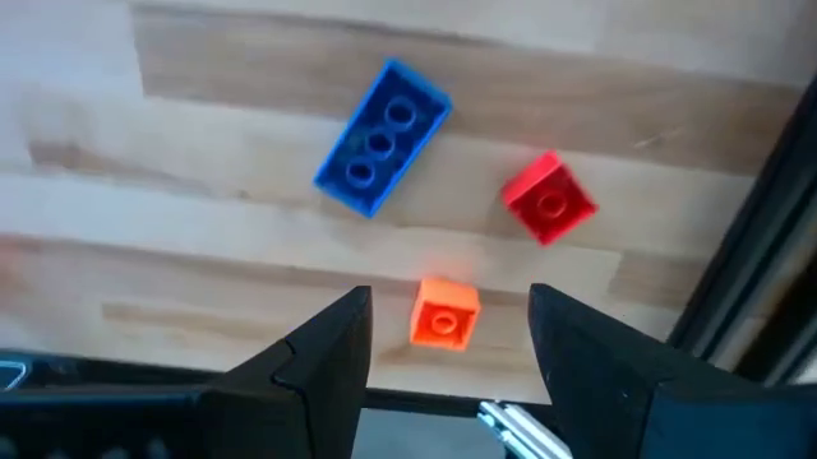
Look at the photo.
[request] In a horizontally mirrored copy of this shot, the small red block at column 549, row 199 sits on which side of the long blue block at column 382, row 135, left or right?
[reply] left
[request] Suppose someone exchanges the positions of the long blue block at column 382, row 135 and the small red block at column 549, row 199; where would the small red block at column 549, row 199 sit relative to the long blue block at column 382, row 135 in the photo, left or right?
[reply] left
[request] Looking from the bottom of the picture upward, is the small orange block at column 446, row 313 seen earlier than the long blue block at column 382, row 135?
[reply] yes
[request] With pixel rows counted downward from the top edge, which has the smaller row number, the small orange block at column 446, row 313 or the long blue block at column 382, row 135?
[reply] the long blue block
